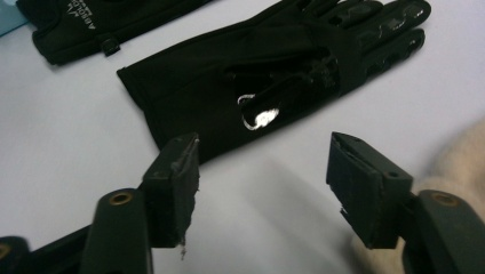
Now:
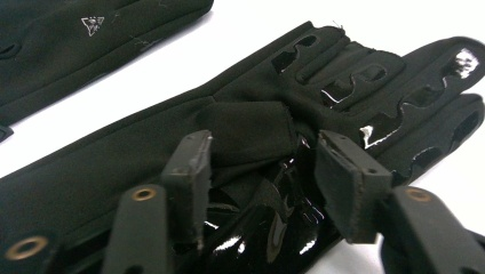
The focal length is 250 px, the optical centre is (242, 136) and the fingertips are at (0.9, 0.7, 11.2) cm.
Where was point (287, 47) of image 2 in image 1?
out of view
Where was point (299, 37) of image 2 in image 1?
out of view
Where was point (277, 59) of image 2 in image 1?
[300, 3]
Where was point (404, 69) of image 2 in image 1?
[381, 9]
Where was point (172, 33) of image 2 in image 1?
out of view
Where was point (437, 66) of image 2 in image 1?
[400, 10]
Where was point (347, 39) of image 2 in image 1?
out of view
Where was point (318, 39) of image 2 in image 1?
out of view
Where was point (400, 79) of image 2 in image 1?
[380, 14]
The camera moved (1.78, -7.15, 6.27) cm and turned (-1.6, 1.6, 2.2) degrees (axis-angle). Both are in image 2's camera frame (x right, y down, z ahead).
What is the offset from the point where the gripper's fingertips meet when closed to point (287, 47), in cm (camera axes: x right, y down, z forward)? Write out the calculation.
In image 1: out of view, so can't triangulate
Depth ≈ 13.5 cm
Right of the camera = (x - centre x) * depth / focal length = (287 - 242) * 13.5 / 250 = 2.4 cm
Down from the camera = (y - centre y) * depth / focal length = (47 - 136) * 13.5 / 250 = -4.8 cm
Offset = (right, down, depth) - fingertips = (2.4, -4.8, 13.5) - (0.9, 0.7, 11.2) = (1.5, -5.5, 2.3) cm
Between the fingers? no
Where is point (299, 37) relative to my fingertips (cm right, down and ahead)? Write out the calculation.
In image 1: out of view, so can't triangulate
Depth ≈ 14.0 cm
Right of the camera = (x - centre x) * depth / focal length = (299 - 242) * 14.0 / 250 = 3.2 cm
Down from the camera = (y - centre y) * depth / focal length = (37 - 136) * 14.0 / 250 = -5.5 cm
Offset = (right, down, depth) - fingertips = (3.2, -5.5, 14.0) - (0.9, 0.7, 11.2) = (2.3, -6.2, 2.8) cm
Between the fingers? no
